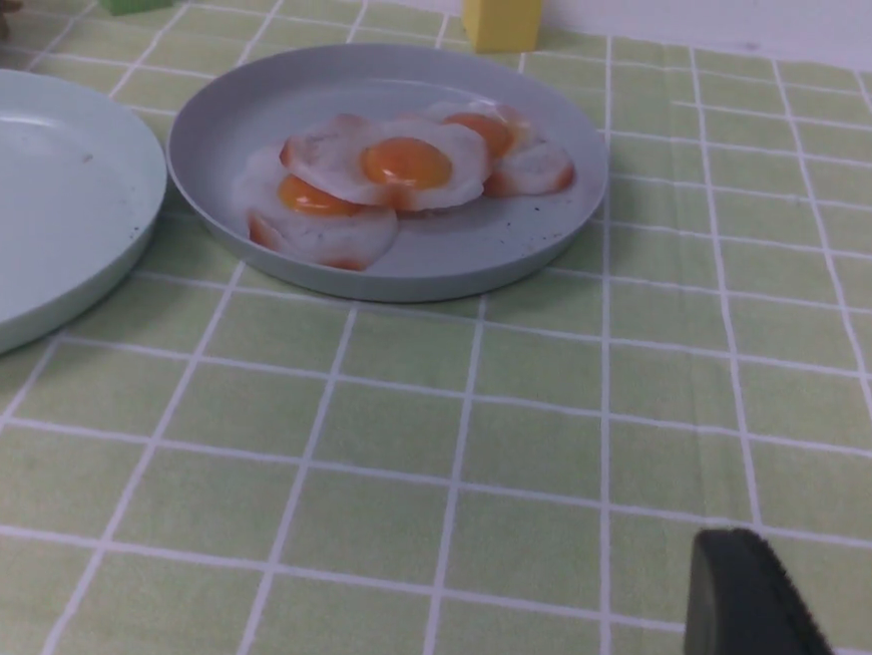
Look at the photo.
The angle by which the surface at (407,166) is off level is 6°.
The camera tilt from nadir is 49°.
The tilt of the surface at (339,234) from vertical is 87°.
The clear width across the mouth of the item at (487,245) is 0.17 meters.
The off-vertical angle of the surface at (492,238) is 88°.
